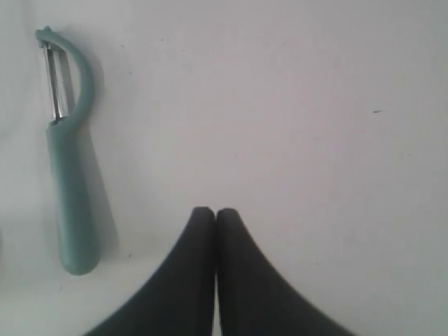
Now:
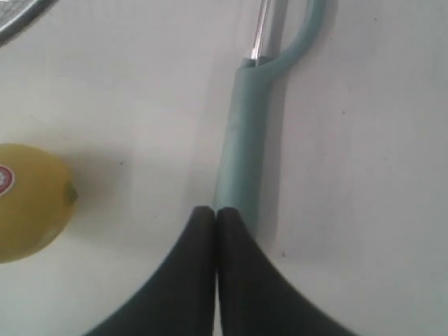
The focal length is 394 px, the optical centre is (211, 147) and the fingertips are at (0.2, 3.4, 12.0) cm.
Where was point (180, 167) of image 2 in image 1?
[35, 213]
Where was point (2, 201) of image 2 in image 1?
out of view
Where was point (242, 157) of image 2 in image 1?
[67, 189]
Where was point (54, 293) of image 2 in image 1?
out of view
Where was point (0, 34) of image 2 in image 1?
out of view
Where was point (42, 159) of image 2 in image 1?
out of view
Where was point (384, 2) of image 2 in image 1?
[131, 60]
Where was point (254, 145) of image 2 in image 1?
[73, 178]
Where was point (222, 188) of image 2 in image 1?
[59, 219]
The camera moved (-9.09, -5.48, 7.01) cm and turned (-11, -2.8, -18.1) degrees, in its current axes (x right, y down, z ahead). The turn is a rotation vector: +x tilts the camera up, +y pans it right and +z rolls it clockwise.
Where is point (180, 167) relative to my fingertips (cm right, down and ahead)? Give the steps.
Same point in image 1: (35, 213)
Lens distortion: small
Corrected for the turn = (35, 213) rotated by (11, 2.8, 18.1) degrees = (58, 84)
Shift in x = 58 - 180 = -122 px
Pixels from centre = 58 - 211 = -153 px
Depth = (focal length · move right - pixels from centre · move ahead) / shift = (394 · (-9.09) - (-153) · 7.01) / (-122) = (-3581.46 - (-1072.53)) / (-122) = -2508.93 / (-122) = 20.6 cm
Right of the camera = (x - centre x) · depth / focal length = (180 - 211) · 20.6 / 394 = -1.6 cm
Down from the camera = (y - centre y) · depth / focal length = (167 - 147) · 20.6 / 394 = 1.0 cm
From the fingertips = (right, down, depth) - fingertips = (-1.6, 1.0, 20.6) - (0.2, 3.4, 12.0) = (-1.8, -2.4, 8.6) cm
Between the fingers? no
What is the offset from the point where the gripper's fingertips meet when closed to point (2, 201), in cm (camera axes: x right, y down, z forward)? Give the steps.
Same point in image 1: out of view, so can't triangulate
Depth ≈ 16.4 cm
Right of the camera = (x - centre x) · depth / focal length = (2 - 211) · 16.4 / 394 = -8.7 cm
Down from the camera = (y - centre y) · depth / focal length = (201 - 147) · 16.4 / 394 = 2.2 cm
From the fingertips = (right, down, depth) - fingertips = (-8.7, 2.2, 16.4) - (0.2, 3.4, 12.0) = (-8.9, -1.2, 4.4) cm
Between the fingers? no
